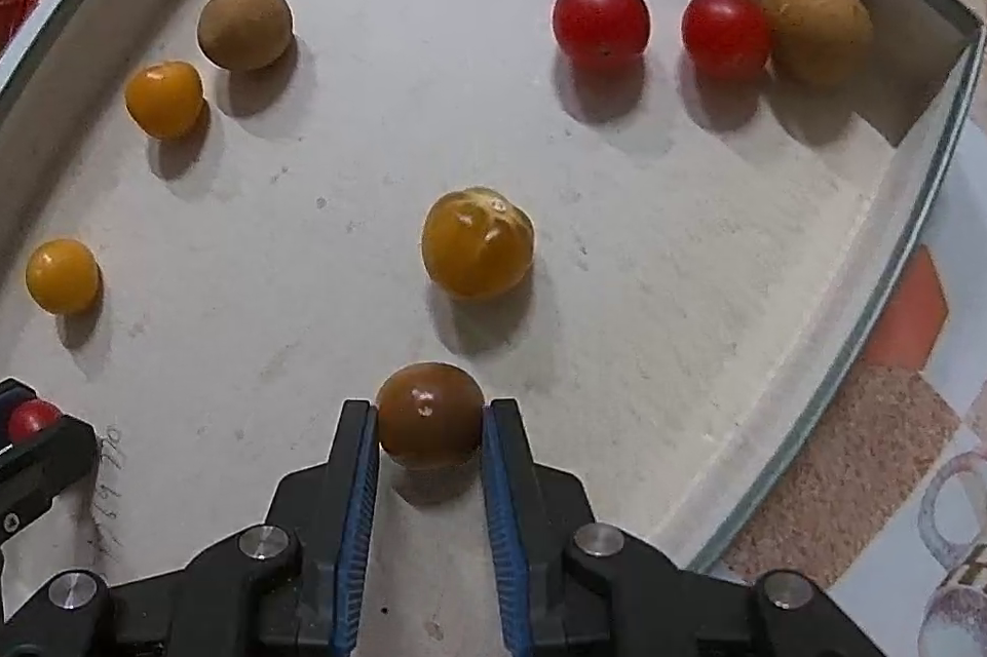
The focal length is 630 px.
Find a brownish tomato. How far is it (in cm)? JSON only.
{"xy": [428, 413], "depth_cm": 11.6}
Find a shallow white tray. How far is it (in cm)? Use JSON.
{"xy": [945, 139], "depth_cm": 8.9}
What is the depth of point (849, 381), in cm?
11.7
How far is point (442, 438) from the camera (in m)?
0.116
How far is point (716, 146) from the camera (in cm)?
13.0
